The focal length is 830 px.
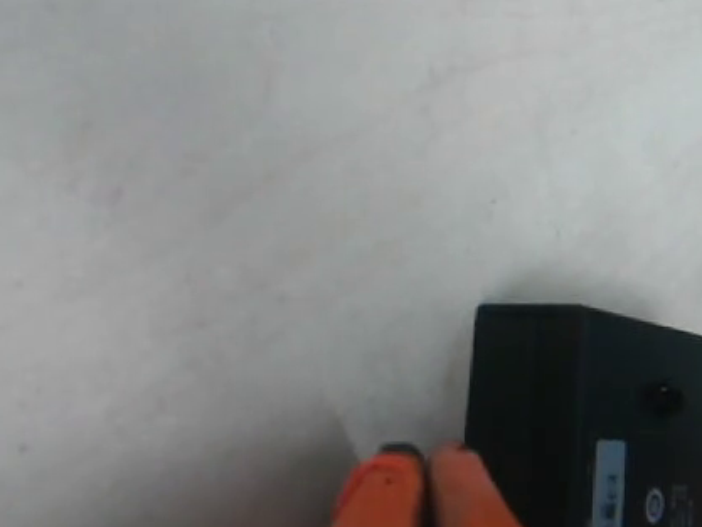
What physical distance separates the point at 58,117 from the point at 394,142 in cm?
5.5

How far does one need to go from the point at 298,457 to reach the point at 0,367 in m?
0.044

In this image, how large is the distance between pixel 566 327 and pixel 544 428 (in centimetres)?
1.7

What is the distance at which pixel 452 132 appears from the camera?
0.149m

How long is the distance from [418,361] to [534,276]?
0.118ft

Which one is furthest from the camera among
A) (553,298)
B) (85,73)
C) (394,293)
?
(553,298)

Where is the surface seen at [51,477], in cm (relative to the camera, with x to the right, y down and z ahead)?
(-3.5, 2.5, 10.1)

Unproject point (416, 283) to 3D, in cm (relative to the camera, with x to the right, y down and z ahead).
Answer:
(1.1, 0.3, 14.1)

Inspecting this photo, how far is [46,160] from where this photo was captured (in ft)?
0.337

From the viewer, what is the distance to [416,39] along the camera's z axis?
0.144m

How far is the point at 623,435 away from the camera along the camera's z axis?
135mm

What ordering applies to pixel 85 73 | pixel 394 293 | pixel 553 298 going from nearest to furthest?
pixel 85 73, pixel 394 293, pixel 553 298

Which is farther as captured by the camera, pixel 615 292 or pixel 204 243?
pixel 615 292

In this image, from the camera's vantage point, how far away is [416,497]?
0.319 ft

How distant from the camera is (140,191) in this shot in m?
0.110

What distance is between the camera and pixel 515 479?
13.5 centimetres

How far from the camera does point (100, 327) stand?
0.106m

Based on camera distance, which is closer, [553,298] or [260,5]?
[260,5]

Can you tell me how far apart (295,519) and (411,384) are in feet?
0.099

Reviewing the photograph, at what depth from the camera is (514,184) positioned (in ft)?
0.524

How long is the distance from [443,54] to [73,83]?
6.8 centimetres

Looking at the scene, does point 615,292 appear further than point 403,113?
Yes

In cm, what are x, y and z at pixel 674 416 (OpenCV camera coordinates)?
(5.9, 2.8, 14.6)
